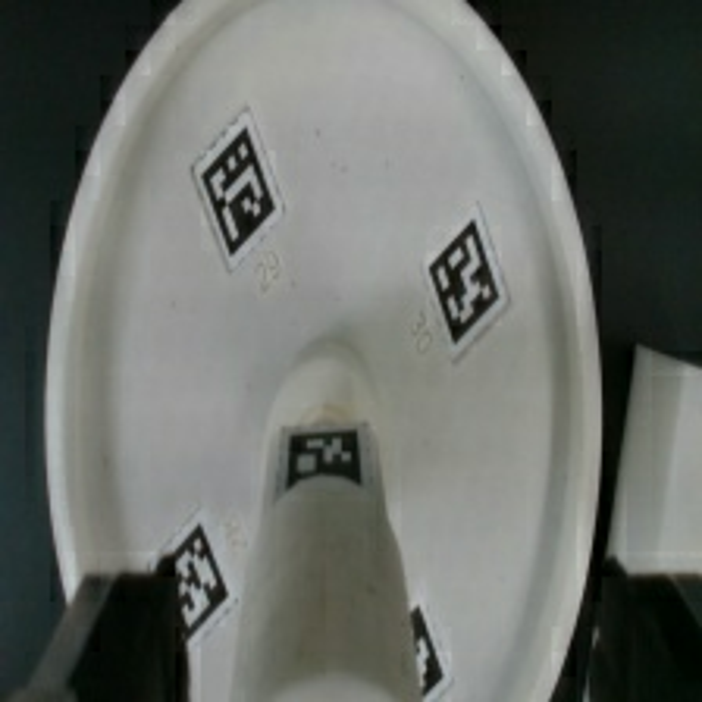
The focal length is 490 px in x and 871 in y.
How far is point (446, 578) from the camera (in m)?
0.20
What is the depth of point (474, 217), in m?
0.19
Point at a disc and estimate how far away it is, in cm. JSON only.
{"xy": [267, 183], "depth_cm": 18.5}
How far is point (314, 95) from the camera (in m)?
0.18
